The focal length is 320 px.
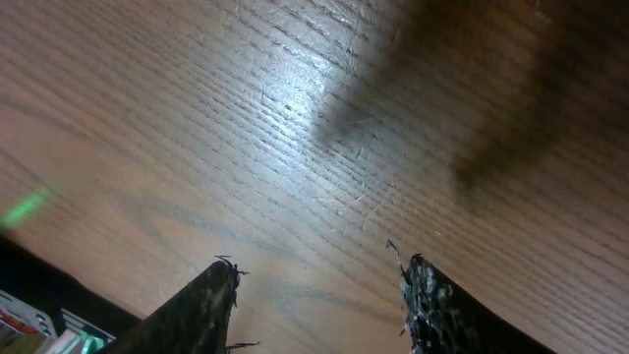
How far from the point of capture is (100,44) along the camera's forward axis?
0.118m

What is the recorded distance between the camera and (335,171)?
0.118 meters

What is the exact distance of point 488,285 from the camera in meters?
0.127

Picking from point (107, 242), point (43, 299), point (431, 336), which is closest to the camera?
point (431, 336)

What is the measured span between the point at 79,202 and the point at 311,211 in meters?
0.152

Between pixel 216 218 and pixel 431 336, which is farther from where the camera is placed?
pixel 216 218

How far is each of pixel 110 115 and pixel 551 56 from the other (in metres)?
0.159

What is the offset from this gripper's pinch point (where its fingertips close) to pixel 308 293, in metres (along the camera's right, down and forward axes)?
(-0.002, 0.028, 0.076)

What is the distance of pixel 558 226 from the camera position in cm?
10.3

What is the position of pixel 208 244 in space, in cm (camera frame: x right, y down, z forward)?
(-5.6, 3.7, 17.3)

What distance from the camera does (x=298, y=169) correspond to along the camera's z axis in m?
0.123

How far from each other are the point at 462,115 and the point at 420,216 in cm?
4.2

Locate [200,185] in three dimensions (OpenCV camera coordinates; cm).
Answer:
(-5.1, 0.4, 14.7)

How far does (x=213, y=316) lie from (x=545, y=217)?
4.14 inches

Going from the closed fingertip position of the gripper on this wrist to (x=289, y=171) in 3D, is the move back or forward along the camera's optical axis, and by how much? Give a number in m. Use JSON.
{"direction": "forward", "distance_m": 0.030}

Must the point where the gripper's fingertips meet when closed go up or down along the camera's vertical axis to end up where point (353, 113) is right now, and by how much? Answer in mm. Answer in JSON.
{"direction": "up", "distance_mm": 55}

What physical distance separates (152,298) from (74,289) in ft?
0.312

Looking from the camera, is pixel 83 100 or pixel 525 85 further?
pixel 83 100

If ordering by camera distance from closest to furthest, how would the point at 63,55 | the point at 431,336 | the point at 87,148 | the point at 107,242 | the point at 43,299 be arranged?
1. the point at 431,336
2. the point at 63,55
3. the point at 87,148
4. the point at 107,242
5. the point at 43,299

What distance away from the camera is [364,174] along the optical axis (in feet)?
0.377

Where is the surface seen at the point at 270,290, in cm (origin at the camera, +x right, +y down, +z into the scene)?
(-2.3, 6.5, 18.0)

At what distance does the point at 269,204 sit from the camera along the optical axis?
139 millimetres

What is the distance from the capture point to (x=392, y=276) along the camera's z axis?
142 millimetres

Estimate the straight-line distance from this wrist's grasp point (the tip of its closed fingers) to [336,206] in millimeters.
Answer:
41

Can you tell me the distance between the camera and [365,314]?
0.541 ft

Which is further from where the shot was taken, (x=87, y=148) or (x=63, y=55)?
(x=87, y=148)
